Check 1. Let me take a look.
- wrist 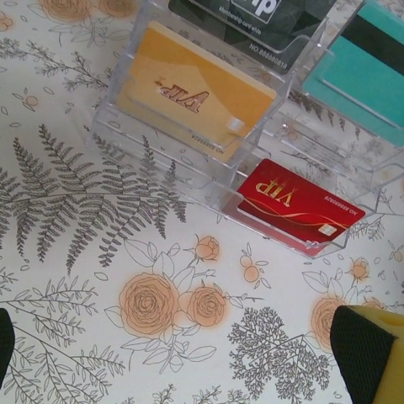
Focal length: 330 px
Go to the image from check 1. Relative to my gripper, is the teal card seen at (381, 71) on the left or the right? right
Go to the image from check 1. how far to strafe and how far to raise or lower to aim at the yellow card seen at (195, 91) 17 mm to the right and 45 mm up
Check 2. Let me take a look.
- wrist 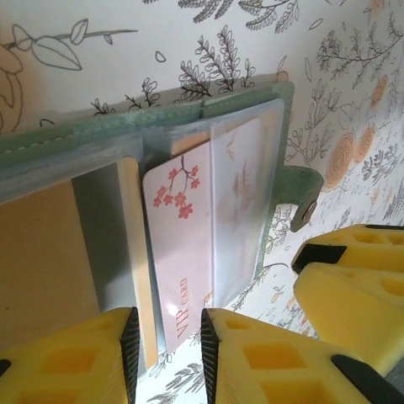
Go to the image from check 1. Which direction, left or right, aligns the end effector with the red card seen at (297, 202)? right
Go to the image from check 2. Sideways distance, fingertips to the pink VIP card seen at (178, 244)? 3 mm to the right
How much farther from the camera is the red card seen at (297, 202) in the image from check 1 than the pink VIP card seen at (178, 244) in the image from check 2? 120 mm
